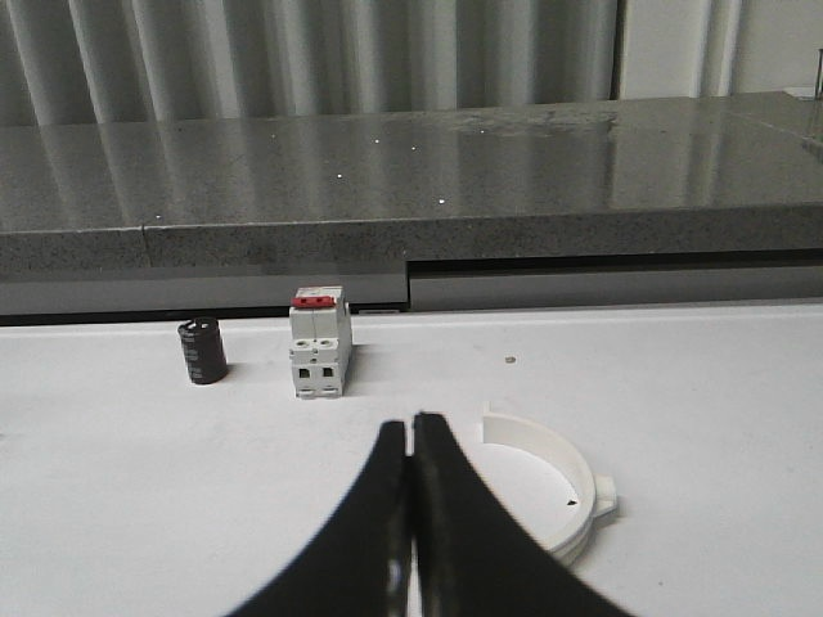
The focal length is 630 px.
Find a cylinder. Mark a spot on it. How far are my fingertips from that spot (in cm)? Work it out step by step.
Where the fingertips would meet: pixel (423, 467), depth ≈ 11.7 cm
Cylinder: pixel (203, 350), depth ≈ 48.9 cm
Forward = object depth - fingertip depth = 48.9 - 11.7 = 37.2 cm
Right of the fingertips ≈ -16.0 cm
Down from the fingertips ≈ 1.2 cm
Straight-line distance = sqrt(forward^2 + right^2 + down^2) = sqrt(37.2^2 + (-16.0)^2 + 1.2^2) = 40.5 cm
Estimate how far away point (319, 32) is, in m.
1.046
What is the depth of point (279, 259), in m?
0.561
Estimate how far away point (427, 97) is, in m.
1.081
